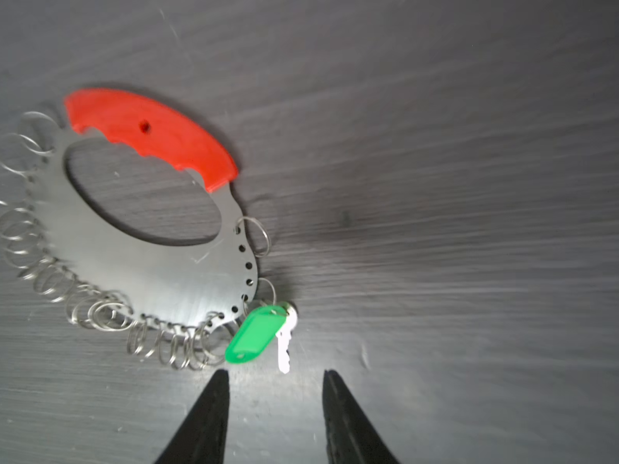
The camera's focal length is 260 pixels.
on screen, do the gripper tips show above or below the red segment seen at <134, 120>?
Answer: below
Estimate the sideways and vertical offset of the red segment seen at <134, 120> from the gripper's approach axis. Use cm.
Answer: left by 7.8 centimeters and up by 7.6 centimeters
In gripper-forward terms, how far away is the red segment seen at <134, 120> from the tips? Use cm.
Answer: 9.9 centimeters
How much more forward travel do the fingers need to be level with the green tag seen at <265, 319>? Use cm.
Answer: 3.8 centimeters
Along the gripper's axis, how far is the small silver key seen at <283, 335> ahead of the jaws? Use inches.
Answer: 1.8 inches
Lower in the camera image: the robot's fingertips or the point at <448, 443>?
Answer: the point at <448, 443>
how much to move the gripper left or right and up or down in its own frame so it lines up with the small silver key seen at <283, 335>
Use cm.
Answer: right by 0.6 centimeters and down by 2.7 centimeters
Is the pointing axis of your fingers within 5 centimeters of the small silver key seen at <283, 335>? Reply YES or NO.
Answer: YES
